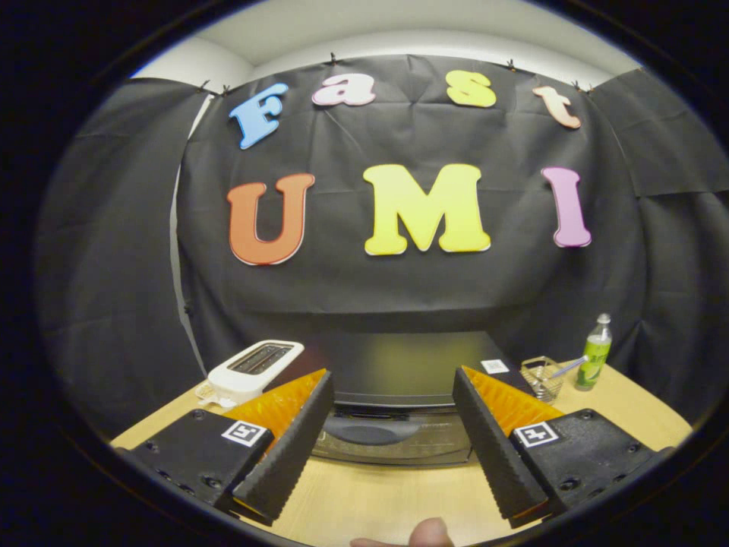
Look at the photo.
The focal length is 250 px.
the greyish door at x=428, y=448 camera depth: 218 mm
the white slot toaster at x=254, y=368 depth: 360 mm
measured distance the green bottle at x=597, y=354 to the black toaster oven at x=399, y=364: 393 mm
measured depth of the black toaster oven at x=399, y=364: 305 mm
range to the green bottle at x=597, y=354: 288 mm
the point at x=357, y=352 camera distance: 353 mm
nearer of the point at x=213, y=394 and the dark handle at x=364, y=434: the dark handle at x=364, y=434
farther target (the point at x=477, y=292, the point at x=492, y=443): the point at x=477, y=292
